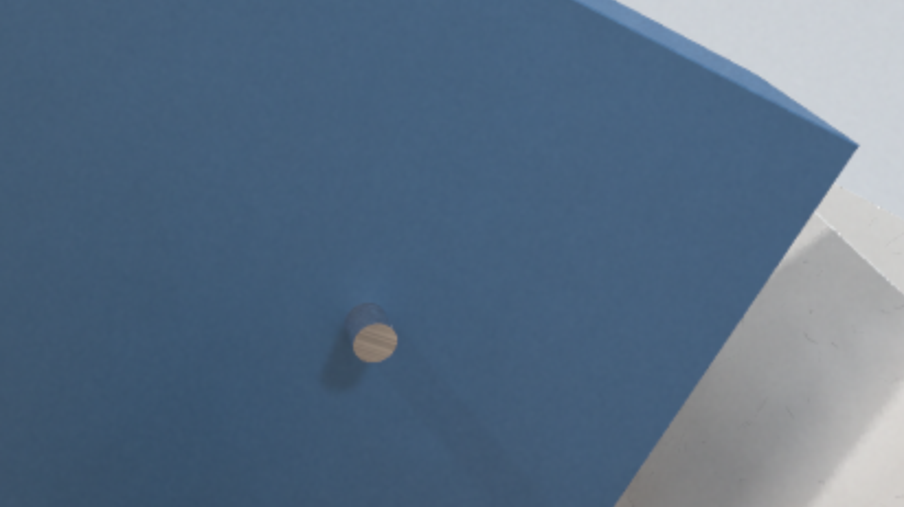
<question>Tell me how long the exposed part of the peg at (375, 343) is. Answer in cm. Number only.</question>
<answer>1.0</answer>
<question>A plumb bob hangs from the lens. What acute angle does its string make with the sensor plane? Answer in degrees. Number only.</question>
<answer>17</answer>
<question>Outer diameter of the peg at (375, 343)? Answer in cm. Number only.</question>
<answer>1.0</answer>
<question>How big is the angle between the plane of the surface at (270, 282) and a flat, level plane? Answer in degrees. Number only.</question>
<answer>90</answer>
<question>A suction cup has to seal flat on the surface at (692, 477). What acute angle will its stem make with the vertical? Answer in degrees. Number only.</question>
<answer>90</answer>
